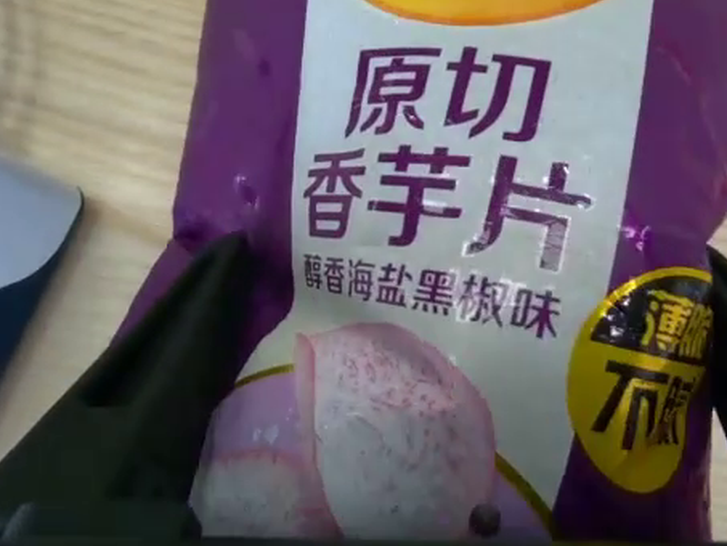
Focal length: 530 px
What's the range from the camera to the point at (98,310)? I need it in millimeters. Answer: Its depth is about 175 mm.
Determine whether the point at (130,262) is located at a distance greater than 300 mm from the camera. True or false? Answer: false
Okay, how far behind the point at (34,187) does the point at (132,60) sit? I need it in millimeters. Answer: About 31 mm.
